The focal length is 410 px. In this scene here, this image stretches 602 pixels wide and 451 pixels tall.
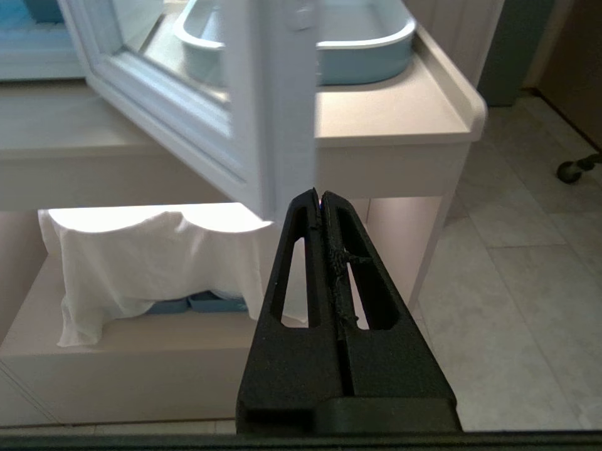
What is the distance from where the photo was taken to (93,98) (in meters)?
0.533

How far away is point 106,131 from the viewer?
476mm

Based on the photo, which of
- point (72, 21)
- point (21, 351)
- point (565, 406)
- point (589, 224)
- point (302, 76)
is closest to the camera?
point (302, 76)

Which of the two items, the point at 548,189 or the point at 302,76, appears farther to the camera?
the point at 548,189

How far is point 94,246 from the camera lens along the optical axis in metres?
0.725

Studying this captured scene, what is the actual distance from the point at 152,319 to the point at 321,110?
1.926 feet

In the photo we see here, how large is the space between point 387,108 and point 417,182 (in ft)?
0.332

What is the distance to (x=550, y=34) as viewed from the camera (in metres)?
2.063

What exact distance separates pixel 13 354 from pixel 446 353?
3.644 ft

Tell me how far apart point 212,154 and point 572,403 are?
1.294m

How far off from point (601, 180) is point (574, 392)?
101.4 cm

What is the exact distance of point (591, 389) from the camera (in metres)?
1.189

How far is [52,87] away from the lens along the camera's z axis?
1.807 ft

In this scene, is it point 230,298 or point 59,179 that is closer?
point 59,179

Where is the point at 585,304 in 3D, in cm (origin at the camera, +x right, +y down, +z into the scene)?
(93.4, 26.1, 136.7)

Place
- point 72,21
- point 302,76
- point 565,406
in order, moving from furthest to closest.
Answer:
point 565,406
point 72,21
point 302,76

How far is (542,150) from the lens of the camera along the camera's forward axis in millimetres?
1896

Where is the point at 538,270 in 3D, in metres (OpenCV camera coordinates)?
(0.832, 0.157, 1.453)

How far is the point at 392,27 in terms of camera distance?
65.2 cm

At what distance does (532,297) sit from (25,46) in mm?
1499

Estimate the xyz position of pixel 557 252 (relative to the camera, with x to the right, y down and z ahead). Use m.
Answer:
(0.930, 0.099, 1.507)

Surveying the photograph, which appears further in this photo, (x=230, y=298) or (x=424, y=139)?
(x=230, y=298)

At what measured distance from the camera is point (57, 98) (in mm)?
528
